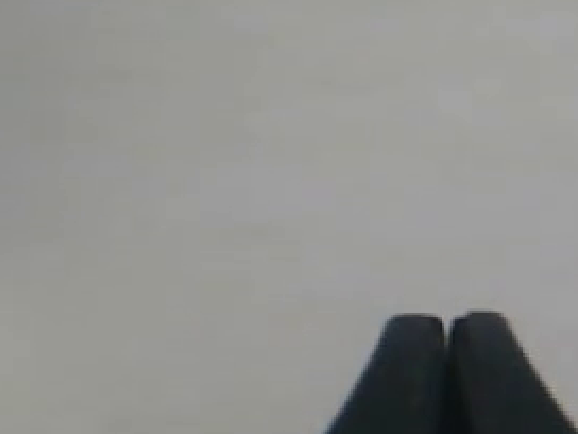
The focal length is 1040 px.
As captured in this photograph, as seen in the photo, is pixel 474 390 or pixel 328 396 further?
pixel 328 396

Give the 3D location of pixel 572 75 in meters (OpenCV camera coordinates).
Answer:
(0.115, -0.057, 0.414)

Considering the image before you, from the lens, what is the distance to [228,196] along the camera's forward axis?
42.6 cm

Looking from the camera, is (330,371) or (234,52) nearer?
(330,371)

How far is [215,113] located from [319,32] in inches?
2.25

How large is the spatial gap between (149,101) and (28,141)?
5.2 cm

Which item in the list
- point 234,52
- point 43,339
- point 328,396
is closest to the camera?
point 328,396

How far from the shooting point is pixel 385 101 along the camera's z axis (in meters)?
0.43

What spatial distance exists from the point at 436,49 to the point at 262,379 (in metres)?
0.15

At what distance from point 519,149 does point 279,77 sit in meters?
0.11

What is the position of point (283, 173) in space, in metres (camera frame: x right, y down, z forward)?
(-0.002, -0.017, 0.426)

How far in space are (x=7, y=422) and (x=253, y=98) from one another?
15.3 centimetres

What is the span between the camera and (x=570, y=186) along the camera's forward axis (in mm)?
392

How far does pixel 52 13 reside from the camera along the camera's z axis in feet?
1.62

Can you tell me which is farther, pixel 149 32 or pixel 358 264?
pixel 149 32

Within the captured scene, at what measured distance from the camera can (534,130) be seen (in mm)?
407

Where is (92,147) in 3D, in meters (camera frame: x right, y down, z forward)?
(-0.081, -0.030, 0.453)

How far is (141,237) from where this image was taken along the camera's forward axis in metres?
0.43

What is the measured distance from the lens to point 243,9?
469 millimetres

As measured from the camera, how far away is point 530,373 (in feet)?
0.33

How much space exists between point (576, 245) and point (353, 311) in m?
0.09

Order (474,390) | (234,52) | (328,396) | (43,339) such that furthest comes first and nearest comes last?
1. (234,52)
2. (43,339)
3. (328,396)
4. (474,390)

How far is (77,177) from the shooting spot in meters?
0.45
